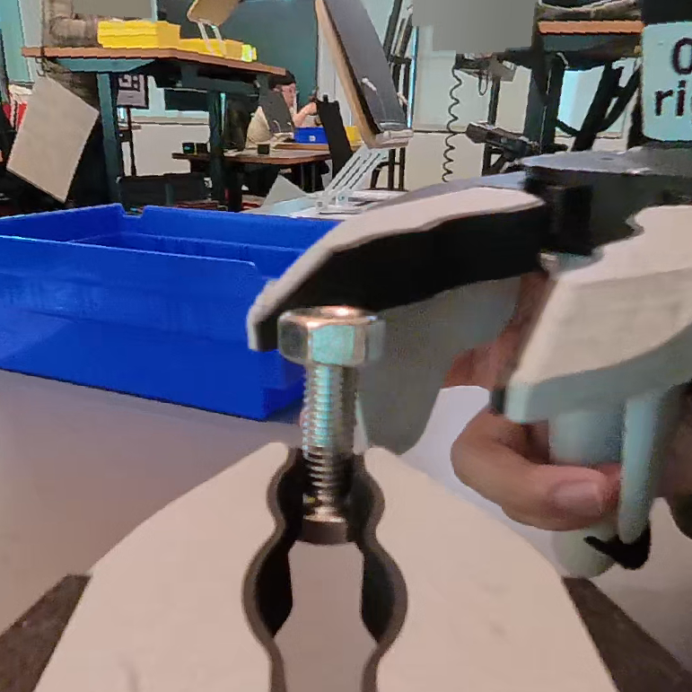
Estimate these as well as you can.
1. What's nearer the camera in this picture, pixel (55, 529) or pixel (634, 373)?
Pixel (634, 373)
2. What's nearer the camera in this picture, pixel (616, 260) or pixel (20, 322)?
Pixel (616, 260)
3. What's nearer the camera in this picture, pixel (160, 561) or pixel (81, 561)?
Pixel (160, 561)
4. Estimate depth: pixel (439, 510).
4.1 inches
